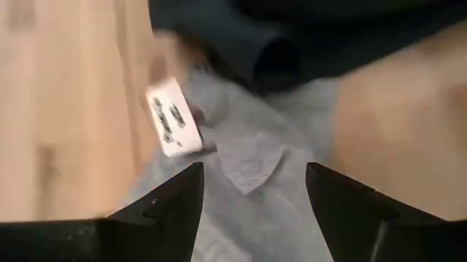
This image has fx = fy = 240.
The cloth at [248, 153] is located 5.1 cm from the end effector's fingertips.
The gap from the gripper tips to the white tag at [173, 118] is around 9.3 cm.
